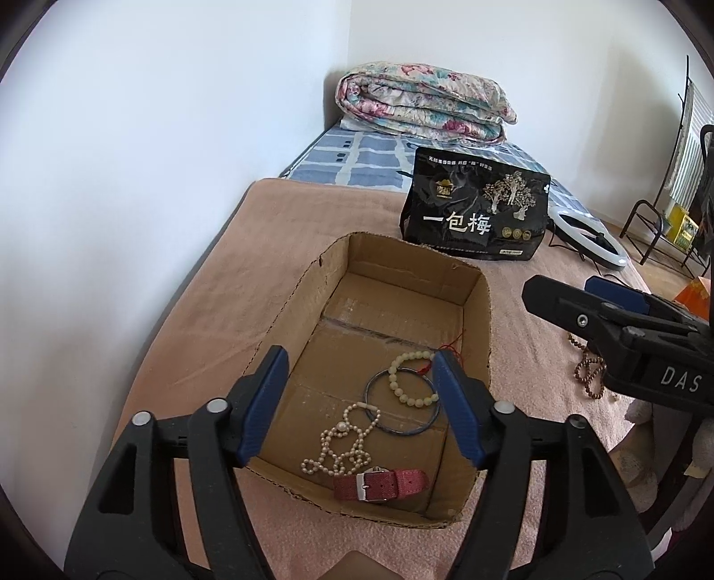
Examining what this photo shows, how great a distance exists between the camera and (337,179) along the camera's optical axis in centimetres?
60.6

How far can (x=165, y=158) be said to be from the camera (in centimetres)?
24.4

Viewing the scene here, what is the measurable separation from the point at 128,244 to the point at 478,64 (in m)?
1.673

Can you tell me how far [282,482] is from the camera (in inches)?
5.36

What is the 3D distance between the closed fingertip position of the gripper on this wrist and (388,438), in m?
0.126

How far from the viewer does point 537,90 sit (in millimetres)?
1052

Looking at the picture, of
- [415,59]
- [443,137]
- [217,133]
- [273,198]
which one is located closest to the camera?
[217,133]

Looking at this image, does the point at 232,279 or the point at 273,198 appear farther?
the point at 273,198

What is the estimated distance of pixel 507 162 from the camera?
37.61 inches

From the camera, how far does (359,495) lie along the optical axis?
0.130 m

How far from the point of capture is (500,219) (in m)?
0.374

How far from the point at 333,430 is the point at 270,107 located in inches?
23.44

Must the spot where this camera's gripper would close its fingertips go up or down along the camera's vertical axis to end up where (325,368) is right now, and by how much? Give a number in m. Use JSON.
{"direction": "down", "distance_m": 0.048}

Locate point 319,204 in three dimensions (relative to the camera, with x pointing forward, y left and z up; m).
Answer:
(0.474, 0.069, 0.137)

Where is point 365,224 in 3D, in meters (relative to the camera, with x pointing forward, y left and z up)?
(0.444, -0.012, 0.093)

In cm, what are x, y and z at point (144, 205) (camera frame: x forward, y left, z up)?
(22.9, 23.8, 8.4)

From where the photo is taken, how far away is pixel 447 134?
3.166ft

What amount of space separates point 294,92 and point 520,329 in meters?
0.734

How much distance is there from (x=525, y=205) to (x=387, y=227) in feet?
0.763

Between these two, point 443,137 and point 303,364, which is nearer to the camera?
point 303,364

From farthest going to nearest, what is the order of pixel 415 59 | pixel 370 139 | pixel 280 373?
pixel 415 59, pixel 370 139, pixel 280 373

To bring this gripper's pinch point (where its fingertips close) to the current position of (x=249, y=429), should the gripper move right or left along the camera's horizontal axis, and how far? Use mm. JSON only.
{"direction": "left", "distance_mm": 32}

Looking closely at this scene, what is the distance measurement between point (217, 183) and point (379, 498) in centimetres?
44.5

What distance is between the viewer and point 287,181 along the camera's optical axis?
51.2cm

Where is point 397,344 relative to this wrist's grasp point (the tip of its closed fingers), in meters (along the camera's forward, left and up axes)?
(0.144, -0.040, -0.030)

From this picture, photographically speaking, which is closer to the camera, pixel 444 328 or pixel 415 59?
pixel 444 328

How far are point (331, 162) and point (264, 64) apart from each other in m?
0.343
